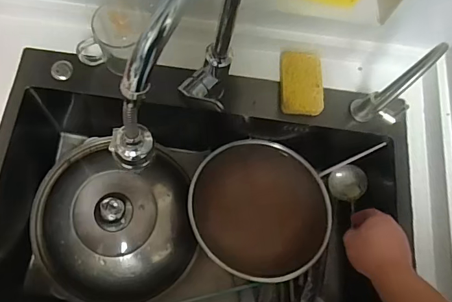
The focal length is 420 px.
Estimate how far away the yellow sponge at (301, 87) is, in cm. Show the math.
Endpoints: (301, 51), (301, 115)
Physical size: about 11.1 cm
Size in pixels = 115 - 51 = 64 px
Depth = focal length * physical size / size in pixels = 420 * 11.1 / 64 = 72.8 cm
